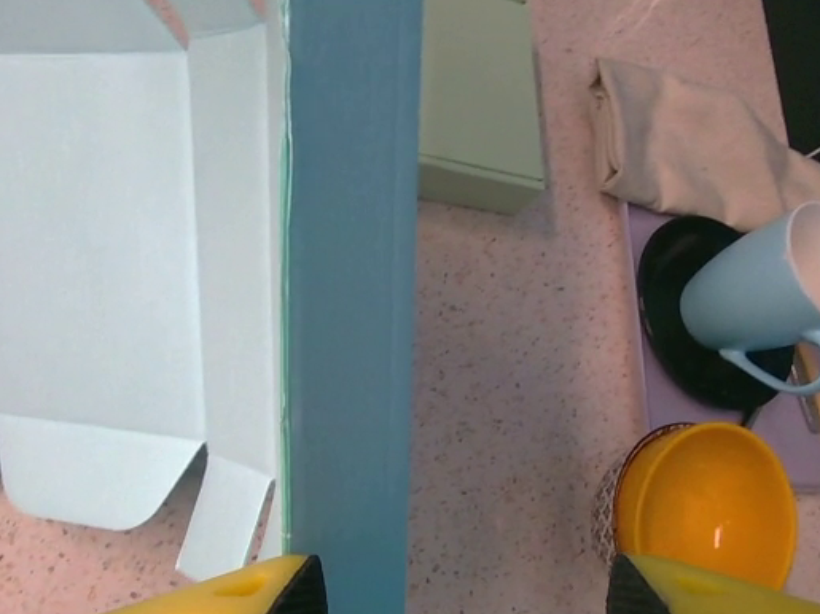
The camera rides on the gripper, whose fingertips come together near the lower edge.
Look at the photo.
how far ahead of the gripper tips is the mug along its axis
A. 1068 mm
B. 678 mm
C. 430 mm
D. 273 mm
Answer: D
How far are the fingers' ends from the bowl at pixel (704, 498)?
A. 554 mm
B. 315 mm
C. 179 mm
D. 102 mm
Answer: B
Left or right: where is the mug relative to the jaws?
A. left
B. right
Answer: B
